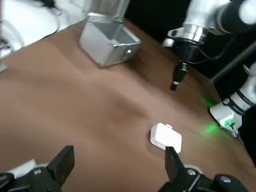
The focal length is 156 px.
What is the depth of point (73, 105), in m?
0.458
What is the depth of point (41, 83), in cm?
44.7
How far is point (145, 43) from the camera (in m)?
1.194
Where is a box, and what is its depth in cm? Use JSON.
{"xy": [166, 138], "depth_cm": 51.9}
